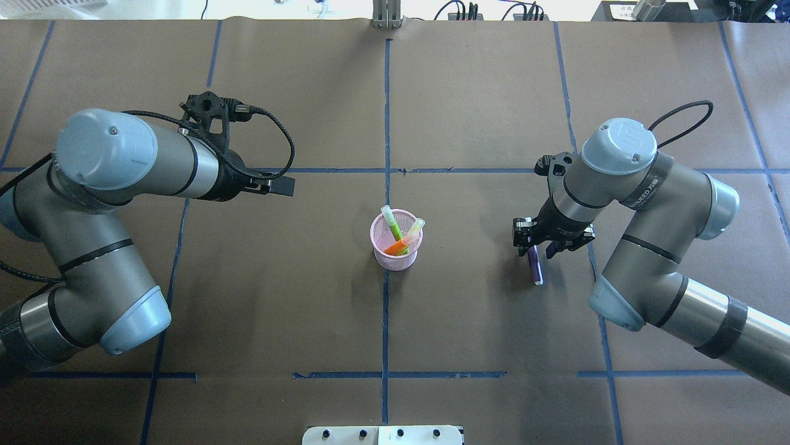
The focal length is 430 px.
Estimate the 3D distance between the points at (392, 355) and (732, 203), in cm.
54.5
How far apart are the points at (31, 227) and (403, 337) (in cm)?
55.2
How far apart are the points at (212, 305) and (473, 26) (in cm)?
84.5
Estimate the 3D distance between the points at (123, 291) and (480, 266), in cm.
58.2
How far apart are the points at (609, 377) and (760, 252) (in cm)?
40.9
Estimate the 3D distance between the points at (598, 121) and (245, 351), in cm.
85.7
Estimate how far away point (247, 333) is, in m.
0.783
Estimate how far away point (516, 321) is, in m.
0.791
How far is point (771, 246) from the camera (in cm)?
84.9
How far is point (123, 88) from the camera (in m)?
0.970
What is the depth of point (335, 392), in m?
0.741
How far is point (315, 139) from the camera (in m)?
0.926
